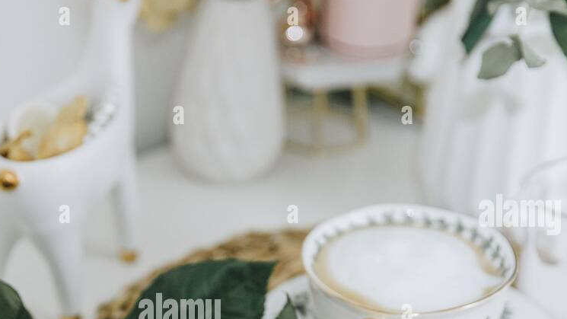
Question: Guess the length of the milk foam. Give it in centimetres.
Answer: 8.8 centimeters

